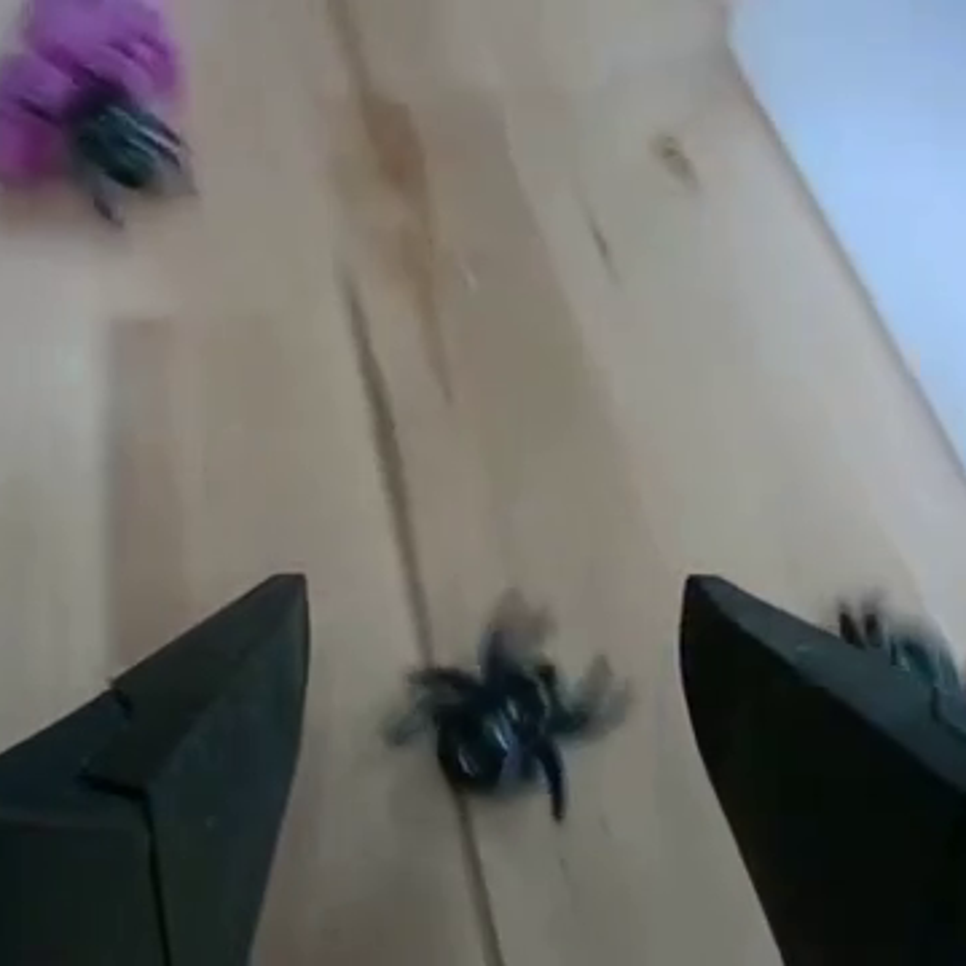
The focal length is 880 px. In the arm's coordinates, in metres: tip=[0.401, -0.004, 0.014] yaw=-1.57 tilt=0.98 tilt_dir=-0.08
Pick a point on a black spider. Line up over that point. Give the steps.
Black spider: pixel (505, 723)
Going straight down, the gripper lands at: (481, 692)
Error right in the picture ≈ 0.003 m
Error up in the picture ≈ -0.004 m
Picture right, in the arm's axes = (cos(yaw), sin(yaw)) = (cos(-1.57), sin(-1.57)) = (0.001, -1.000)
Picture up, in the arm's axes = (-sin(yaw), cos(yaw)) = (1.000, 0.001)
Move = error right × picture right + error up × picture up = 0.003 × (0.001, -1.000) + (-0.004) × (1.000, 0.001) = (-0.004, -0.003) m
Target = tip + move = (0.401, -0.004) + (-0.004, -0.003) = (0.397, -0.007) m
Distance to move = √((-0.004)² + (-0.003)²) = 0.005 m
Lined up already (within 0.02 m)? 0.005 < 0.02, so yes
